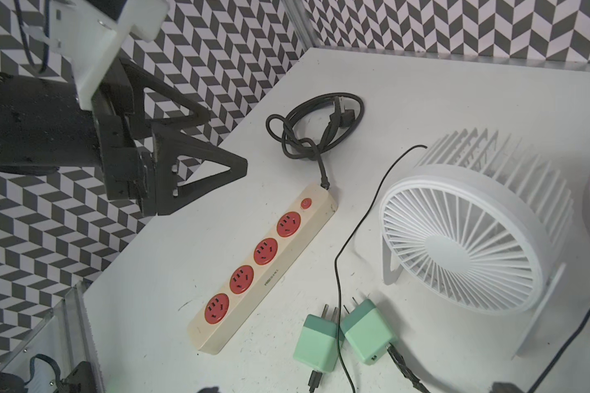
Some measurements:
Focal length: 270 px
**What distance is the white fan from the camera at? Roughly is fine. Don't use digits.**
eighteen centimetres

**What distance is the power strip from the camera at? Roughly is fine. Don't use digits.**
thirty-six centimetres

**What distance is the tabletop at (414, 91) from the camera at? Roughly is fine. Don't use digits.**
forty-four centimetres

**How much is the width of the power strip? Roughly is fine. Don't use digits.**
five centimetres

